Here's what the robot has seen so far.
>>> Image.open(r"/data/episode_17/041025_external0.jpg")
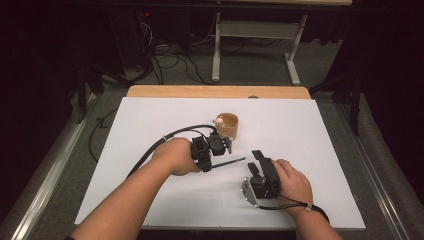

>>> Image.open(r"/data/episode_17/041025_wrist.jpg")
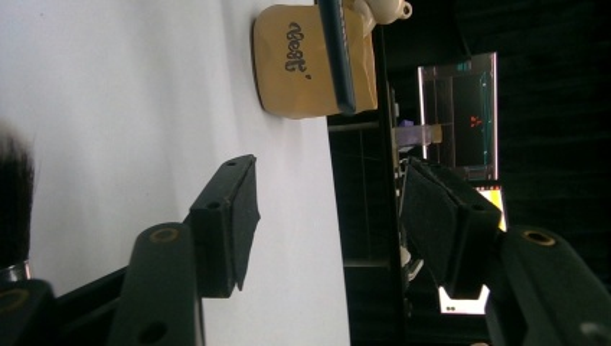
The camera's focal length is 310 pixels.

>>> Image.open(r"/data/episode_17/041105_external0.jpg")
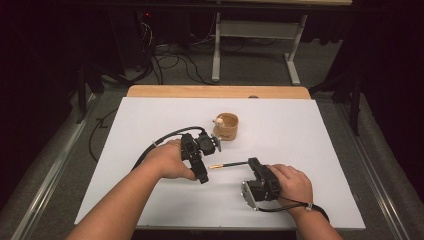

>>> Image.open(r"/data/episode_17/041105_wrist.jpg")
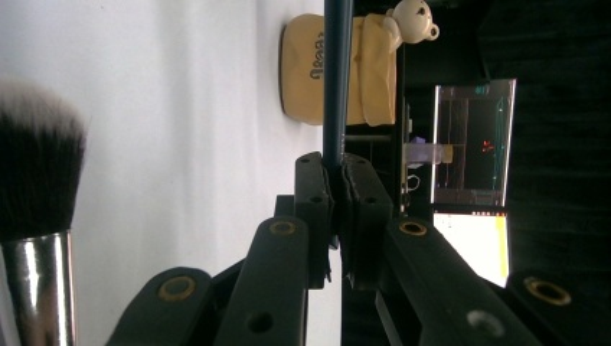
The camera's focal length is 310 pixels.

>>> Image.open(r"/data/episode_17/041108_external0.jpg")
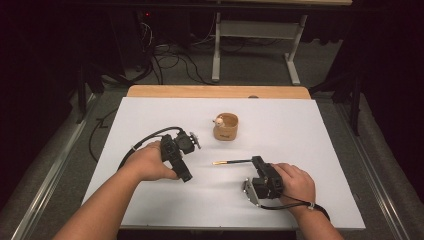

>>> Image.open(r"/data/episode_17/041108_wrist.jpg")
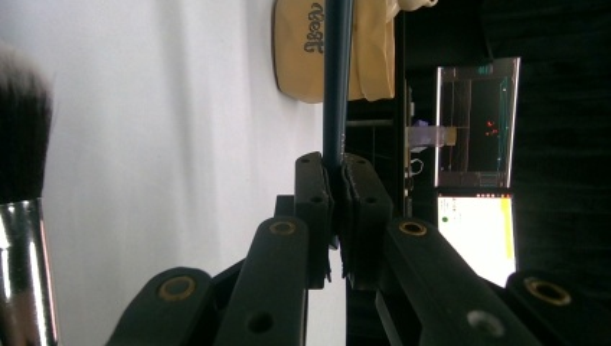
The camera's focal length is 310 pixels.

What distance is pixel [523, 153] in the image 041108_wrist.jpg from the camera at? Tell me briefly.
About 2.05 m.
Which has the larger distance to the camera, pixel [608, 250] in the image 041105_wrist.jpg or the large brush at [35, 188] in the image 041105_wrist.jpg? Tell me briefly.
Pixel [608, 250] in the image 041105_wrist.jpg.
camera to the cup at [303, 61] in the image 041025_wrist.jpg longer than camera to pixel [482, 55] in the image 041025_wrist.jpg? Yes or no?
no
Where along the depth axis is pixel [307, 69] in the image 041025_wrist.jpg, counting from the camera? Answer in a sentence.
I'd say 0.20 m.
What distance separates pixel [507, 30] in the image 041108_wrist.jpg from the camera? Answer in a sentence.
The depth is 2.00 m.
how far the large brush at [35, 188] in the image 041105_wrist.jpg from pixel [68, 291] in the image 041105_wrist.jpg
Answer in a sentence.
I'd say 0.03 m.
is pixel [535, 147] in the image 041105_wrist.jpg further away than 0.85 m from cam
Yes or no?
yes
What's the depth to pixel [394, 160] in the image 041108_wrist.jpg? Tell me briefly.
Roughly 1.15 m from the viewpoint.
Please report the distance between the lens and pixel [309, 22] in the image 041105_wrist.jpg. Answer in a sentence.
The camera is 0.22 m from pixel [309, 22] in the image 041105_wrist.jpg.
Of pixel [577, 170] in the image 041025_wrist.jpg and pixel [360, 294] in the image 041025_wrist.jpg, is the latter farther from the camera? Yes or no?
no
